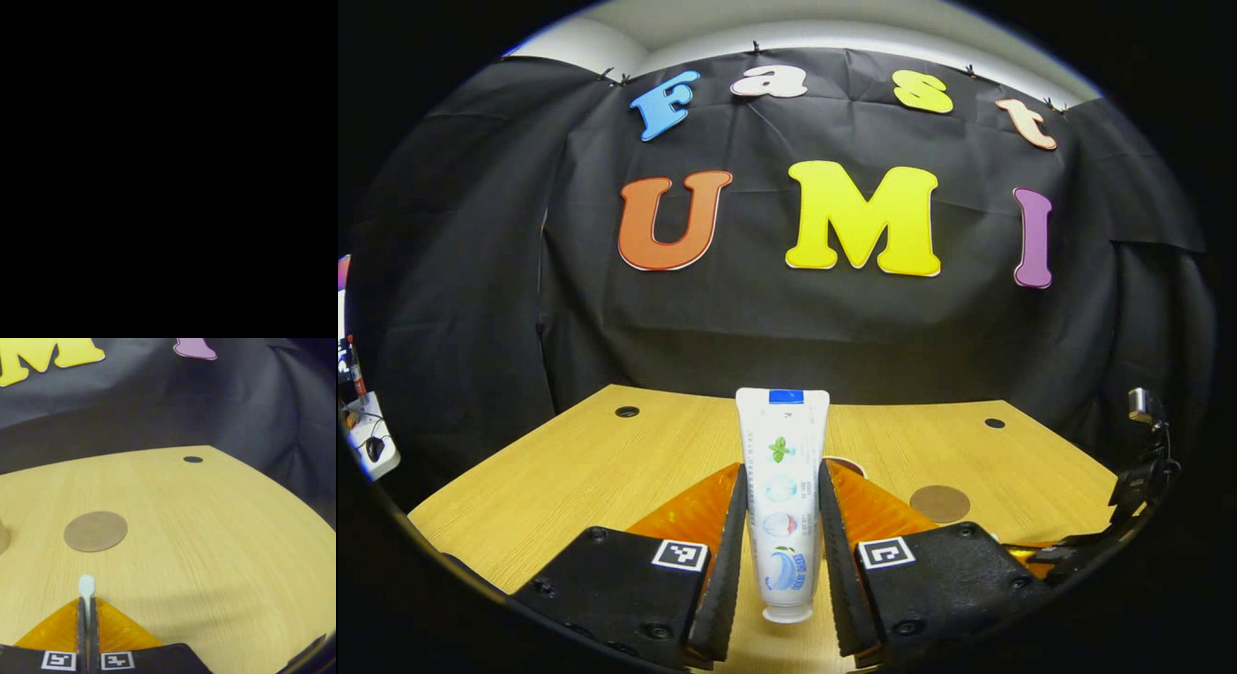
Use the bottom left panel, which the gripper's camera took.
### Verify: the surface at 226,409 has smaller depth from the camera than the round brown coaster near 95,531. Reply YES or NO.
NO

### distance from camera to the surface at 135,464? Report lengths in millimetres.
502 millimetres

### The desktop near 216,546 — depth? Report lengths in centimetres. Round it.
25 centimetres

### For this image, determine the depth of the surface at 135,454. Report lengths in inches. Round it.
23 inches

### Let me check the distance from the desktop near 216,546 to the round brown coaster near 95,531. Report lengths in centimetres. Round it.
17 centimetres

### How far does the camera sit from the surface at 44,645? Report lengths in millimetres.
58 millimetres

